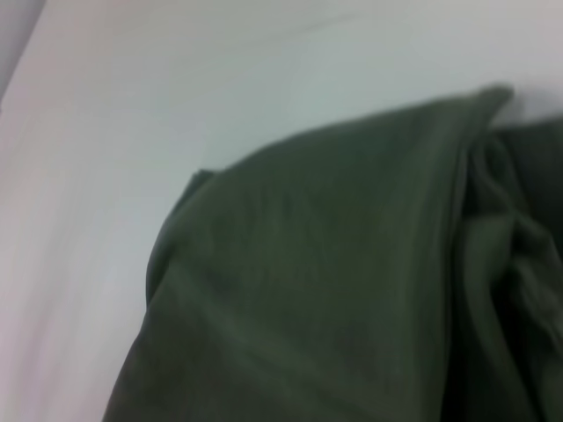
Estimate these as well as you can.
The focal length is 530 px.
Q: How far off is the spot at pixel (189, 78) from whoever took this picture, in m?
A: 0.490
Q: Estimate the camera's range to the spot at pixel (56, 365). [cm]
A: 43.2
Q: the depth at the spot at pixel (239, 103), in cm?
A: 42.9
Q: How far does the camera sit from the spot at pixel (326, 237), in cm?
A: 31.7
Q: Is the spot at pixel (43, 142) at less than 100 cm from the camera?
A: Yep.
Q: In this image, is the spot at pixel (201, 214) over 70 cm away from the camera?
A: Nope.
